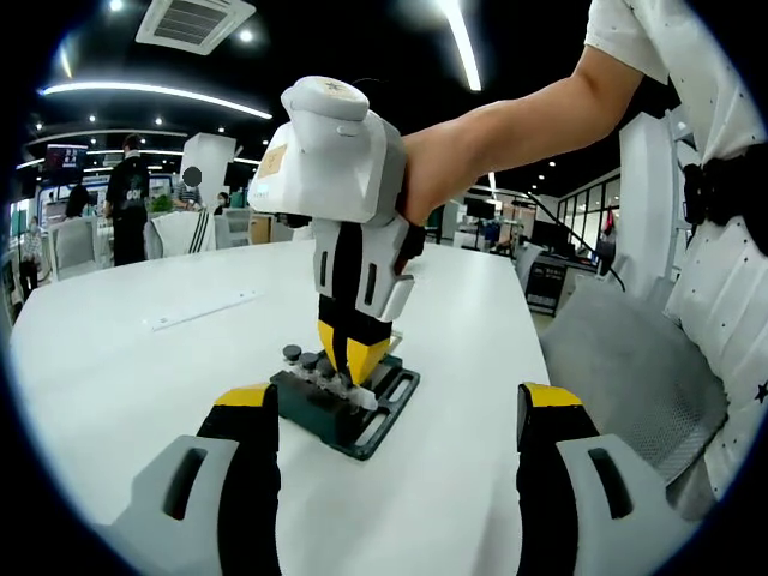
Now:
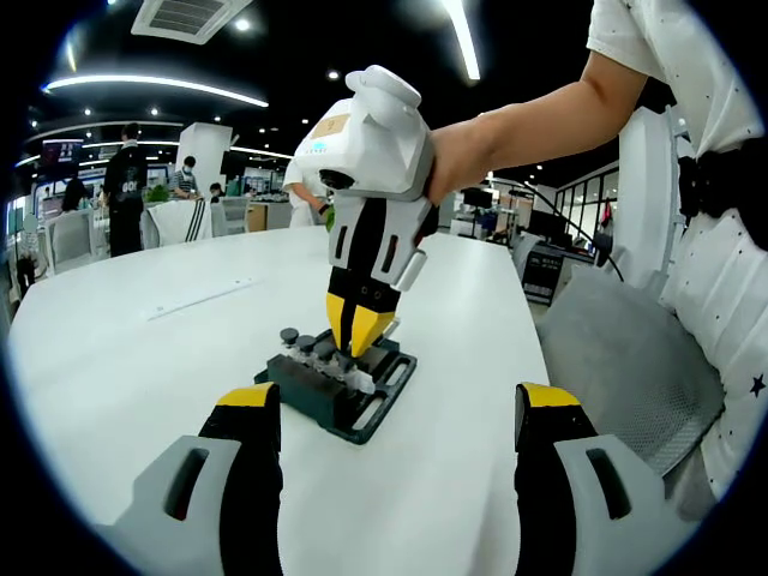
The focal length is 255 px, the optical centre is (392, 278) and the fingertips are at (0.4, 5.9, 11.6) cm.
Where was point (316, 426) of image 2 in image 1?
[318, 442]
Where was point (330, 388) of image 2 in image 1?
[333, 405]
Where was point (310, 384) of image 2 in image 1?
[313, 401]
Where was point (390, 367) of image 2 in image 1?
[393, 383]
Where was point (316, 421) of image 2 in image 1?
[318, 437]
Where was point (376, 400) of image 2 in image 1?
[378, 416]
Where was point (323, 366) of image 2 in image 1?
[326, 383]
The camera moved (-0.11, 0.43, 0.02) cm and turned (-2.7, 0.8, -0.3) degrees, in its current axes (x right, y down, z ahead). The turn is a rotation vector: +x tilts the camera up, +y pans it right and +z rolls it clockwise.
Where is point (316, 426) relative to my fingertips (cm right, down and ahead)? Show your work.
In image 1: (318, 442)
Lens distortion: too large to triangulate
Estimated depth: about 19.3 cm
Right of the camera: about -6.9 cm
Down from the camera: about 13.3 cm
Offset = (right, down, depth) - fingertips = (-6.9, 13.3, 19.3) - (0.4, 5.9, 11.6) = (-7.3, 7.4, 7.7) cm
If I closed now, would that point be between the fingertips? no
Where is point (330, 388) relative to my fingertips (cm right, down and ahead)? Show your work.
In image 1: (333, 405)
Lens distortion: too large to triangulate
Estimated depth: about 19.0 cm
Right of the camera: about -5.1 cm
Down from the camera: about 9.0 cm
Offset = (right, down, depth) - fingertips = (-5.1, 9.0, 19.0) - (0.4, 5.9, 11.6) = (-5.5, 3.1, 7.4) cm
If I closed now, would that point be between the fingertips? no
